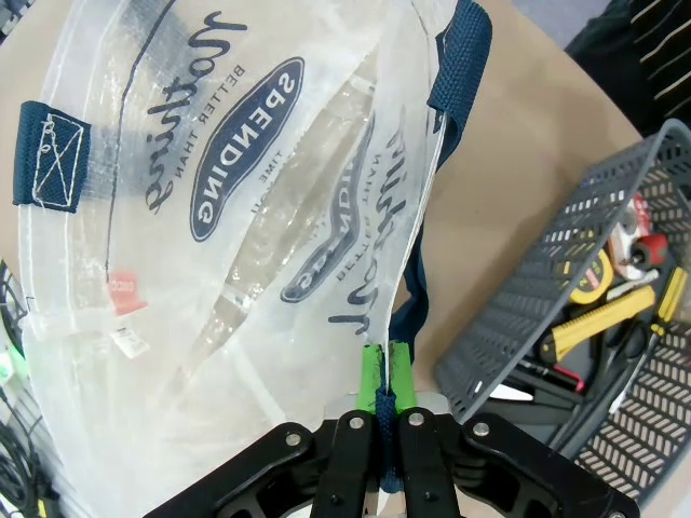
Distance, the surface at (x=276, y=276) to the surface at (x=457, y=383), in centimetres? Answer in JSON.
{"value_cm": 17.5}

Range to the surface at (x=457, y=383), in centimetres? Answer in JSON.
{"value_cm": 29.4}

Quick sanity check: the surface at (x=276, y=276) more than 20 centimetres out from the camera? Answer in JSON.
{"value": true}

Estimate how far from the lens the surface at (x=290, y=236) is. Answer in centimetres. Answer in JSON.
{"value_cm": 33.0}

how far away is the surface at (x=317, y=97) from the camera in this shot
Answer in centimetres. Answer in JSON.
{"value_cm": 31.8}

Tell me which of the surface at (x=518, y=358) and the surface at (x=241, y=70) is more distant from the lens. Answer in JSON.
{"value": "surface at (x=241, y=70)"}

